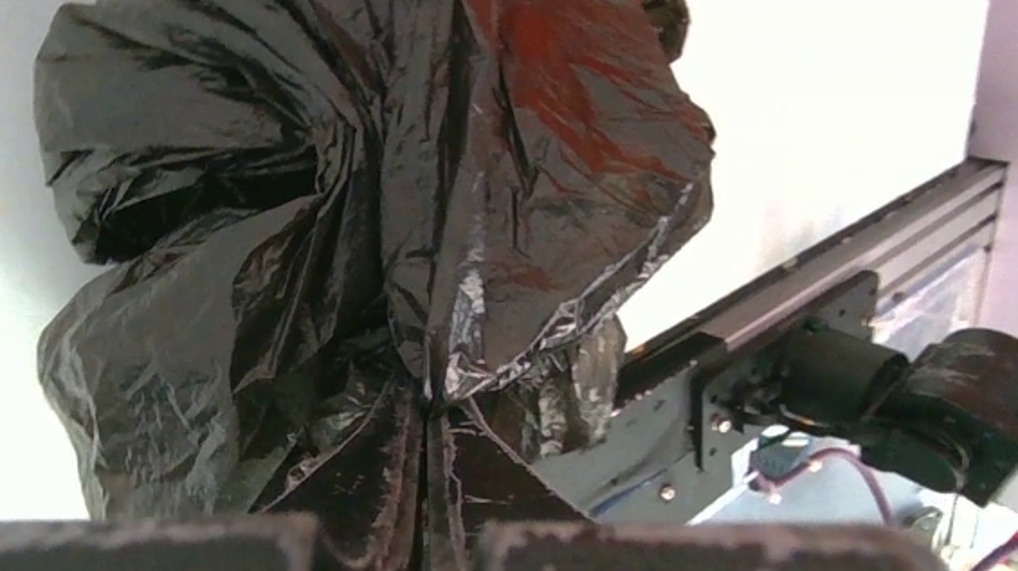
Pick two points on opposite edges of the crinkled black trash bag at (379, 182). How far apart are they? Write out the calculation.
True size ≈ 14.0 cm
Opposite edges: (52, 187), (708, 178)
Apparent size = √((708 - 52)² + (187 - 178)²) = 656 px
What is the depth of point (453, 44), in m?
0.128
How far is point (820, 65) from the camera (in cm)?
45.4
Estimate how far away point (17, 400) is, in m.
0.246
